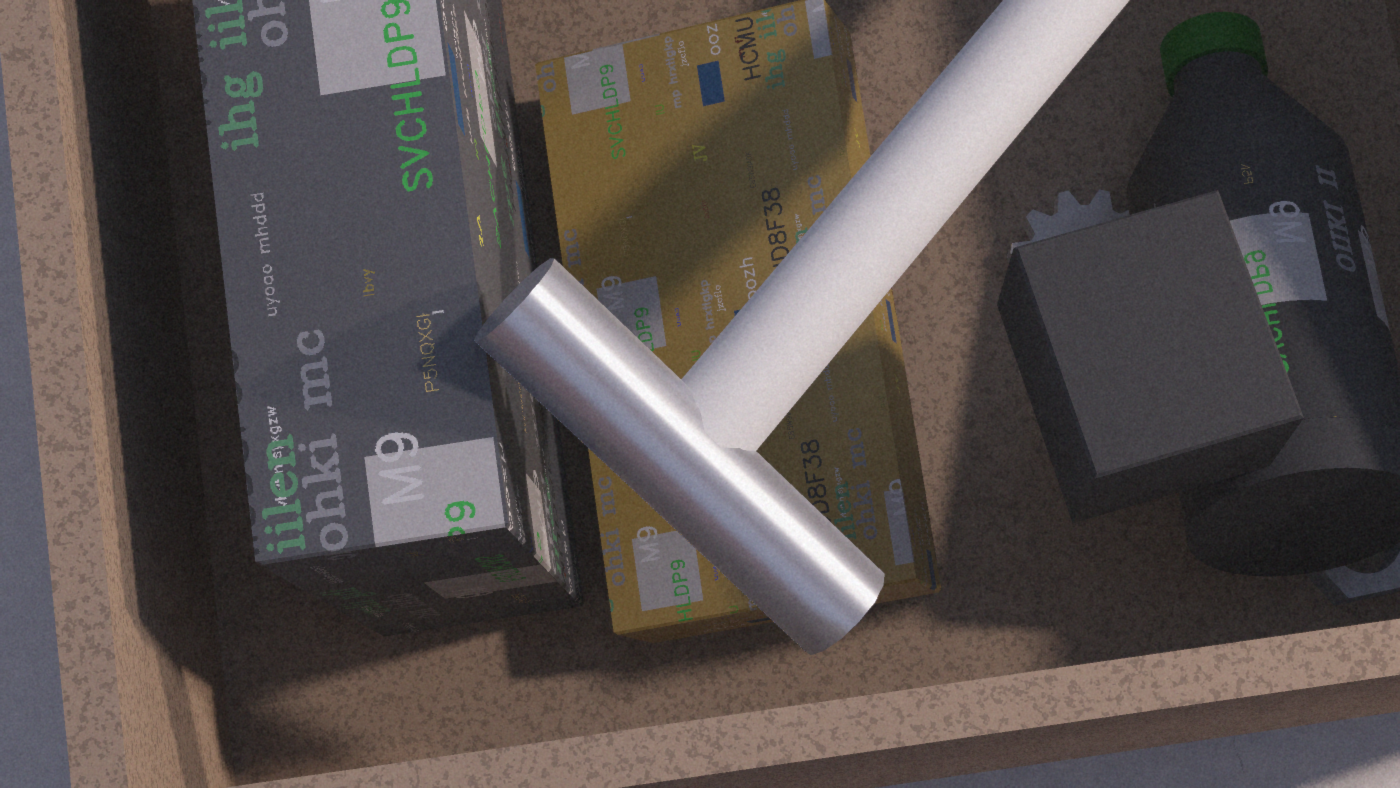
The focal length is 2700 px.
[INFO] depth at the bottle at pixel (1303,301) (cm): 72.3
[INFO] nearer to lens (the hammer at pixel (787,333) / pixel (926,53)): hammer at pixel (787,333)
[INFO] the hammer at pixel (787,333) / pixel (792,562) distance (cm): 5.4
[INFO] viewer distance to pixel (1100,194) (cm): 80.5
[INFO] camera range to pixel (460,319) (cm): 63.4
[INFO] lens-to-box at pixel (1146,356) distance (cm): 66.5
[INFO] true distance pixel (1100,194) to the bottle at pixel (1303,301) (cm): 9.9
